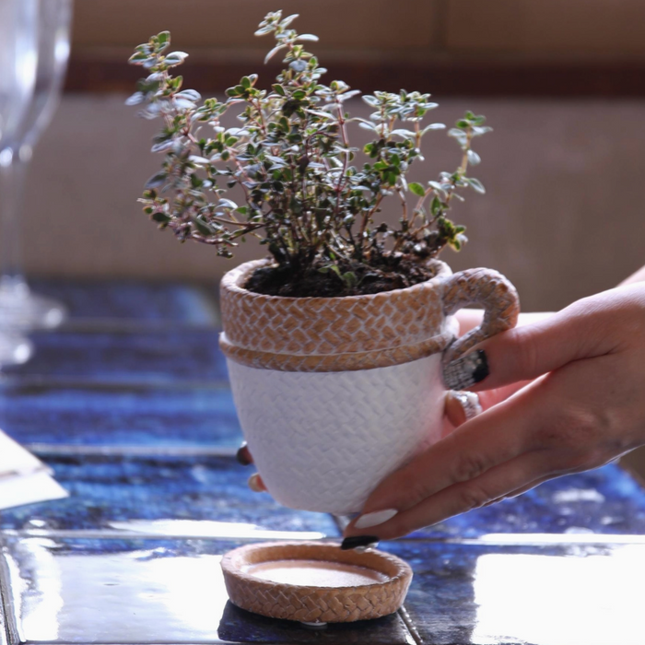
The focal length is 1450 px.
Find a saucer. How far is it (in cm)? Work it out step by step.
Location: (315, 580)
Edge pixels: (225, 575), (407, 586)
Span in the image = sqrt((407 - 225)^2 + (586 - 575)^2) = 182 px
Physical span ≈ 7.2 cm
Distance from the camera = focal length * physical span / span in the image = 1450 * 7.2 / 182 = 57.4 cm
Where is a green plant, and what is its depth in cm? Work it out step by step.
Location: (299, 166)
Edge pixels: (128, 102), (463, 227)
Span in the image = sqrt((463 - 128)^2 + (227 - 102)^2) = 358 px
Physical span ≈ 13.8 cm
Distance from the camera = focal length * physical span / span in the image = 1450 * 13.8 / 358 = 55.9 cm
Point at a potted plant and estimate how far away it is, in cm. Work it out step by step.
Location: (323, 262)
Edge pixels: (264, 18), (386, 472)
Span in the image = sqrt((386 - 264)^2 + (472 - 18)^2) = 470 px
Physical span ≈ 18.1 cm
Distance from the camera = focal length * physical span / span in the image = 1450 * 18.1 / 470 = 55.8 cm
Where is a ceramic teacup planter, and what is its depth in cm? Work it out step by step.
Location: (347, 377)
Edge pixels: (245, 435), (510, 286)
Span in the image = sqrt((510 - 245)^2 + (435 - 286)^2) = 304 px
Physical span ≈ 11.7 cm
Distance from the camera = focal length * physical span / span in the image = 1450 * 11.7 / 304 = 55.8 cm
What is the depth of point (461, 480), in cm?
57.1
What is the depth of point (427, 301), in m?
0.555
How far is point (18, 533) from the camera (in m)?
0.639
